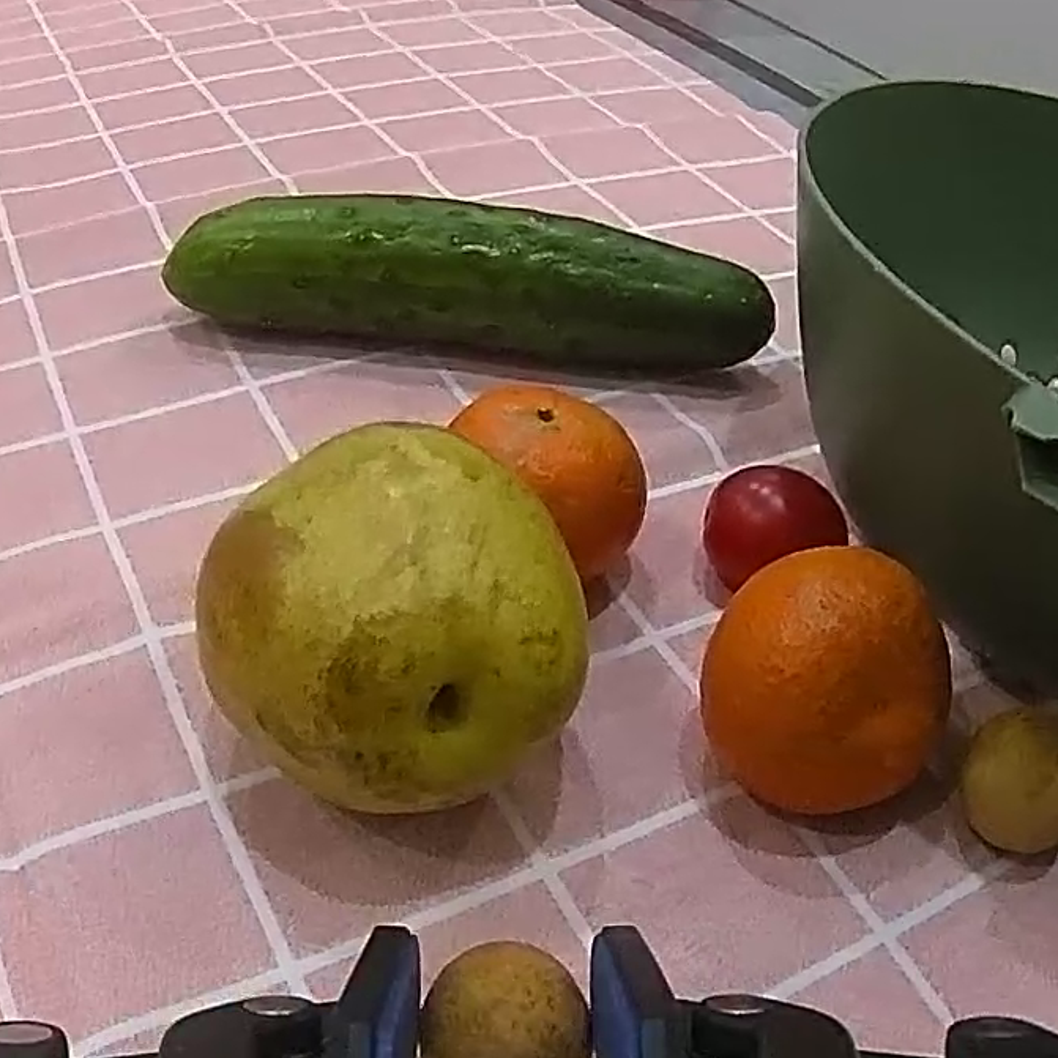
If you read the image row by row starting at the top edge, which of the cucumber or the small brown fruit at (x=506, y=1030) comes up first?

the cucumber

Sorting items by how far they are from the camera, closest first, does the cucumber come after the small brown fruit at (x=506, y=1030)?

yes

